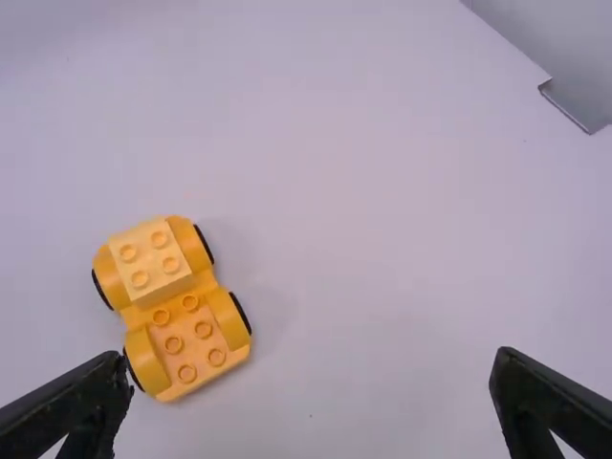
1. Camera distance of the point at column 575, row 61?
The point at column 575, row 61 sits about 355 millimeters away.
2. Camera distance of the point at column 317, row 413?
The point at column 317, row 413 sits about 200 millimeters away.
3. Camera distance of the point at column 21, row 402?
The point at column 21, row 402 sits about 68 millimeters away.
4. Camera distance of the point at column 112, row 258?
The point at column 112, row 258 sits about 191 millimeters away.
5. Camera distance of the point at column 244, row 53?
The point at column 244, row 53 sits about 321 millimeters away.
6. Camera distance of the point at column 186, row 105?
The point at column 186, row 105 sits about 287 millimeters away.
